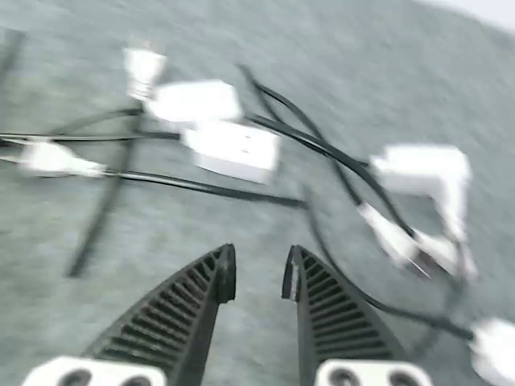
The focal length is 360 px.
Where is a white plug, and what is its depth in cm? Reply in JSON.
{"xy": [45, 158], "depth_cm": 21.7}
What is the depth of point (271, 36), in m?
0.309
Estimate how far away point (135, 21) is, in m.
0.290
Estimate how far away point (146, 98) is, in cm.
25.6
